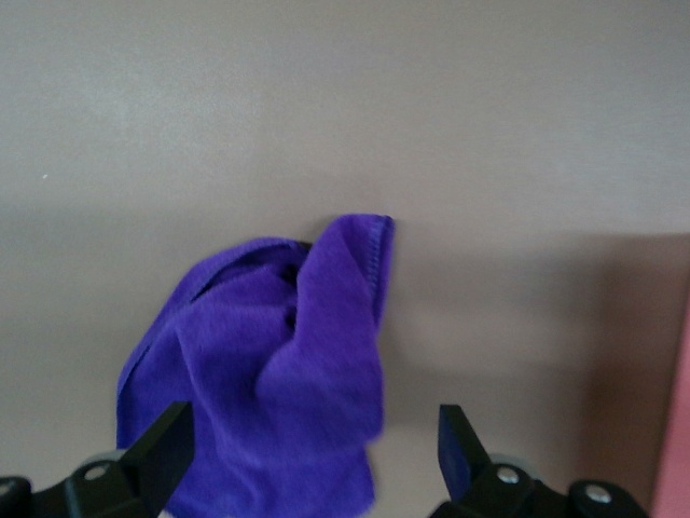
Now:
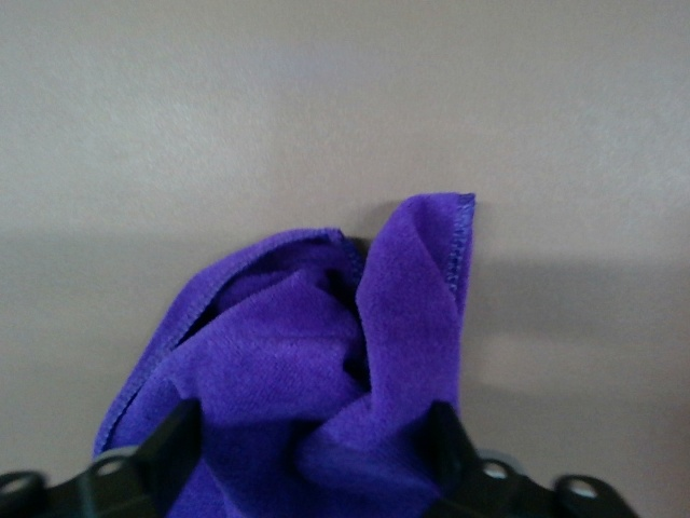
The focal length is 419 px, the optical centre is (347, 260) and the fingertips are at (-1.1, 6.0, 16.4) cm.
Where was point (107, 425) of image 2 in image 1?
[128, 368]
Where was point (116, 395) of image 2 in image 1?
[136, 345]
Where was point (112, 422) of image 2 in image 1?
[132, 366]
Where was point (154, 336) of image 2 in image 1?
[165, 305]
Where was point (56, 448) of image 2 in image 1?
[89, 382]
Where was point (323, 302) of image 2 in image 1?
[281, 286]
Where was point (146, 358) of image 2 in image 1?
[159, 320]
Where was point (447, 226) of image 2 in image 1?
[366, 236]
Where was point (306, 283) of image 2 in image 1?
[271, 273]
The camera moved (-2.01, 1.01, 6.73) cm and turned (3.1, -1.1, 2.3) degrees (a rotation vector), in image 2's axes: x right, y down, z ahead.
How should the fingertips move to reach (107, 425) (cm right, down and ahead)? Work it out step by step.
In image 1: (128, 368)
Lens distortion: small
Without the rotation = (128, 368) rotated by (-3.1, 1.1, -2.3) degrees = (140, 400)
Shift in x = 140 - 107 = 33 px
Pixels from centre = 140 - 347 = -207 px
Depth = (focal length * move right - pixels from centre * move ahead) / shift = (419 * (-2.01) - (-207) * 6.73) / 33 = (-842.19 - (-1393.11)) / 33 = 550.92 / 33 = 16.7 cm
Right of the camera: about -9.8 cm
Down from the camera: about 6.6 cm
Offset = (right, down, depth) - fingertips = (-9.8, 6.6, 16.7) - (-1.1, 6.0, 16.4) = (-8.7, 0.6, 0.3) cm
Between the fingers? no
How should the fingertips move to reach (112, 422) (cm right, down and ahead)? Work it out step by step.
In image 1: (132, 366)
Lens distortion: small
Without the rotation = (132, 366) rotated by (-3.1, 1.1, -2.3) degrees = (144, 398)
Shift in x = 144 - 112 = 32 px
Pixels from centre = 144 - 347 = -203 px
Depth = (focal length * move right - pixels from centre * move ahead) / shift = (419 * (-2.01) - (-203) * 6.73) / 32 = (-842.19 - (-1366.19)) / 32 = 524 / 32 = 16.4 cm
Right of the camera: about -9.3 cm
Down from the camera: about 6.5 cm
Offset = (right, down, depth) - fingertips = (-9.3, 6.5, 16.4) - (-1.1, 6.0, 16.4) = (-8.2, 0.5, 0.0) cm
Between the fingers? no
